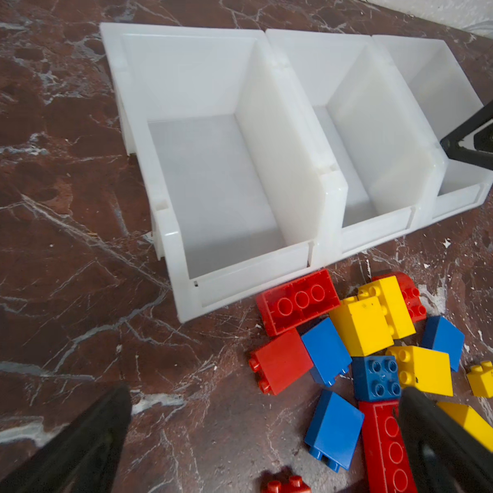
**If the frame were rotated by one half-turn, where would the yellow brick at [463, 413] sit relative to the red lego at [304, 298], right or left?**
left

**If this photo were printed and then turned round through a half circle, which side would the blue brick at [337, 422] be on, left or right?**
left

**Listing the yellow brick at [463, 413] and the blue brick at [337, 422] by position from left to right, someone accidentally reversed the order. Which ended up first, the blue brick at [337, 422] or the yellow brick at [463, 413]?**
the yellow brick

